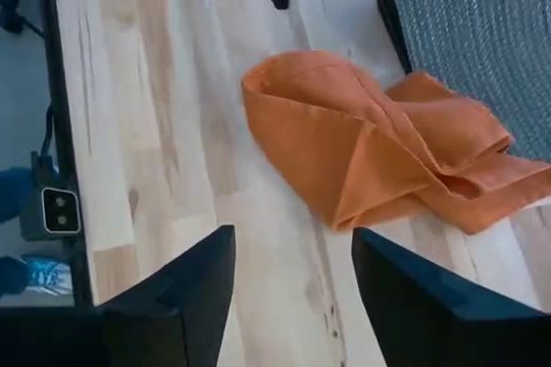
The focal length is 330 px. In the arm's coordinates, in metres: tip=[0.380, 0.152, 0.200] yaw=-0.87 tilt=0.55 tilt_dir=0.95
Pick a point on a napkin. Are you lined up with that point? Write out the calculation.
Napkin: pixel (387, 153)
Where the gripper would land: (309, 242)
Offset right in the image ~ 0.062 m
Offset up in the image ~ 0.067 m
Image right, in the arm's axes = (cos(yaw), sin(yaw)) = (cos(-0.87), sin(-0.87)) = (0.645, -0.764)
Image up, in the arm's axes = (-sin(yaw), cos(yaw)) = (0.764, 0.645)
Move = offset right * image right + offset up * image up = 0.062 * (0.645, -0.764) + 0.067 * (0.764, 0.645) = (0.091, -0.004) m
Target = tip + move = (0.380, 0.152) + (0.091, -0.004) = (0.471, 0.148) m
Distance to move = sqrt(0.091**2 + (-0.004)**2) = 0.091 m
Lined up (within 0.02 m)? 0.091 >= 0.02, so no
